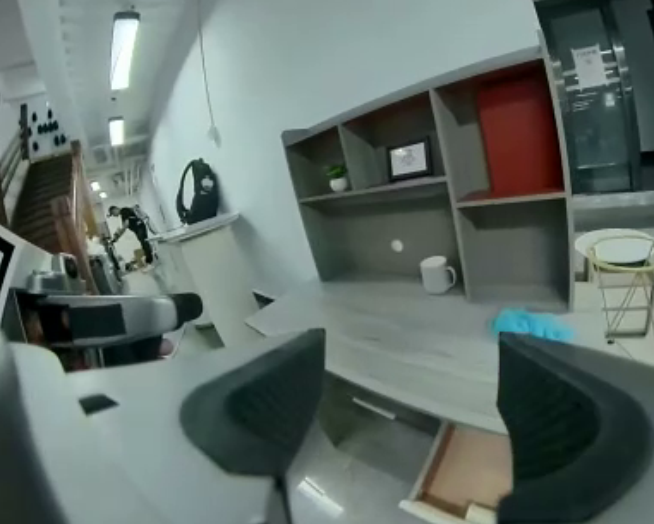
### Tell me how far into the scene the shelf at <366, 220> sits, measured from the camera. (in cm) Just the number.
95.5

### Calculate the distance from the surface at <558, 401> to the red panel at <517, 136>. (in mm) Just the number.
610

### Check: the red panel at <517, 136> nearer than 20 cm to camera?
No.

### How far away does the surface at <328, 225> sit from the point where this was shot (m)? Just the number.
1.099

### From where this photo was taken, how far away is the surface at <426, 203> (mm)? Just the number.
732

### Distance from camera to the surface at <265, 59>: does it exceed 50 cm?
Yes.

